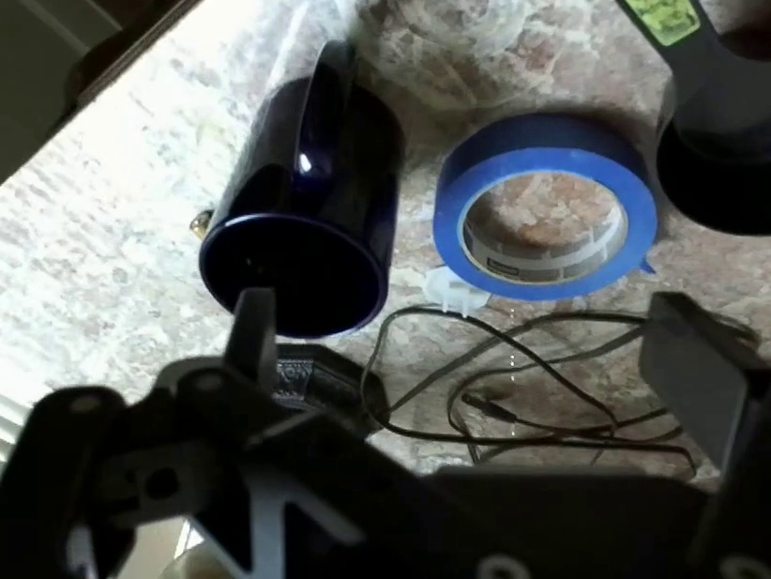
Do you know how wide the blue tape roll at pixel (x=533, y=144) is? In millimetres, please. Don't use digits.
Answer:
One hundred two millimetres
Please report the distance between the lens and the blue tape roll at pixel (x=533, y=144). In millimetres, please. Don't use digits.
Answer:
Three hundred twelve millimetres
